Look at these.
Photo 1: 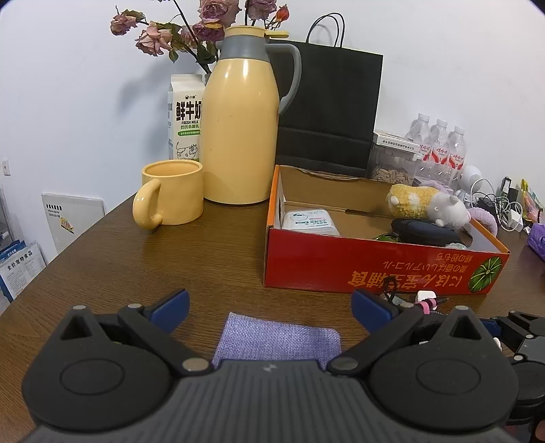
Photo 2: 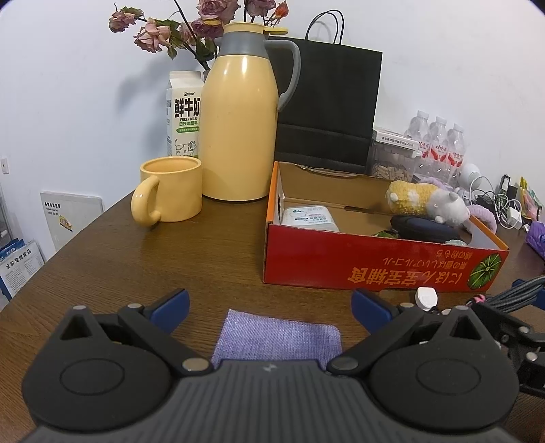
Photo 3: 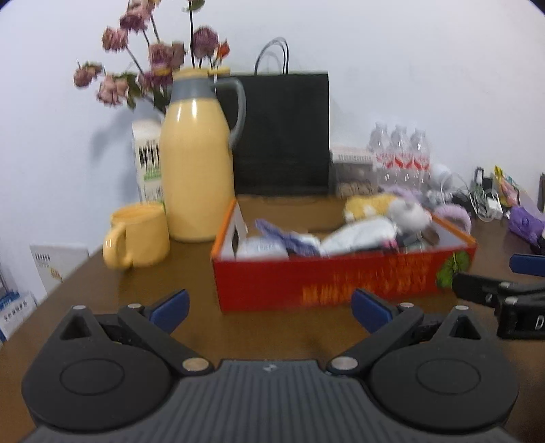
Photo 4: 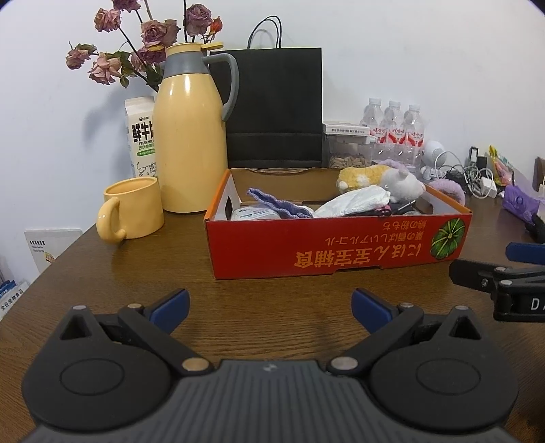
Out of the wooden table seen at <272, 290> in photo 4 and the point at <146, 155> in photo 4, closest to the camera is the wooden table seen at <272, 290> in photo 4.
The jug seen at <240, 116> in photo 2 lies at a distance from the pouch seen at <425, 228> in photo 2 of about 12.5 in.
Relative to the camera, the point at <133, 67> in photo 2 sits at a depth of 22.0 in.
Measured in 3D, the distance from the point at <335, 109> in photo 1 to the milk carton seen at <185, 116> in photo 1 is 12.3 in.
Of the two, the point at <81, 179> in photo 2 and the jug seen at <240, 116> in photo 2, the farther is the point at <81, 179> in photo 2.
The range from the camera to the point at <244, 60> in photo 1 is 13.6 in.
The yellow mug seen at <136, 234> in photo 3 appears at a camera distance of 13.5 in.
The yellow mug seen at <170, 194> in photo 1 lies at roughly 13.1 in from the camera.
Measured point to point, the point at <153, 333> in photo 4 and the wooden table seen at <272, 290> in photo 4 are 7.4 in apart.
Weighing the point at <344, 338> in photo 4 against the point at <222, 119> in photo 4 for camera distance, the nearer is the point at <344, 338> in photo 4.
